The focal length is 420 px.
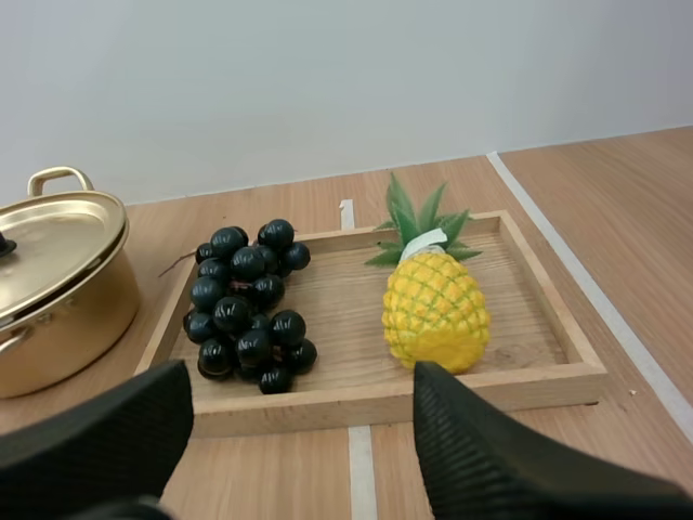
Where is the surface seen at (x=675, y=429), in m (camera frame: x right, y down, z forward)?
(0.161, 0.081, 0.205)

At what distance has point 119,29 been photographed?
381mm

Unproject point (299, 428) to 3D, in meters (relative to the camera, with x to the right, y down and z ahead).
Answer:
(-0.027, 0.090, 0.230)

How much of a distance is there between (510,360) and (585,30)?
343 mm

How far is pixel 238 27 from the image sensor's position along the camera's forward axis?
1.257 ft

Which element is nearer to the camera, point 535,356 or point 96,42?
point 535,356

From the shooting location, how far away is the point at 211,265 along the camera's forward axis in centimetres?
26.8

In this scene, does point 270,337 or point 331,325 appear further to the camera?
point 331,325

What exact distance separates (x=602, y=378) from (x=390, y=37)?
1.111 feet

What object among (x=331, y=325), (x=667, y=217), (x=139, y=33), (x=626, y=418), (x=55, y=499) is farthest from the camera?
(x=139, y=33)

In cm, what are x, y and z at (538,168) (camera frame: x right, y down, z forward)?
(19.3, -9.8, 42.5)

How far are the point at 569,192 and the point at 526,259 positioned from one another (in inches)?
5.71

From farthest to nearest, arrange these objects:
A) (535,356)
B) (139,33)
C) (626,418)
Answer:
(139,33) → (535,356) → (626,418)

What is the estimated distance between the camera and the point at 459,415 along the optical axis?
8.2 centimetres

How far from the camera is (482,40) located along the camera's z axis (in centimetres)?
39.6

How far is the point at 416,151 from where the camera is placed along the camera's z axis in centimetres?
46.2

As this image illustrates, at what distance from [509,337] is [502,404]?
4.6cm

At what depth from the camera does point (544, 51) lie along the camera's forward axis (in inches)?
15.88

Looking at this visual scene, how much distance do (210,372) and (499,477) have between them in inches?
7.84

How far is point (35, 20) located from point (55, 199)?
0.570 feet

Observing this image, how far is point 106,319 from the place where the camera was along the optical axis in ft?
0.95

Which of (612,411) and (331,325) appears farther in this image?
(331,325)

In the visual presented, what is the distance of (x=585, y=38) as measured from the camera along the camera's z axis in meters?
0.40
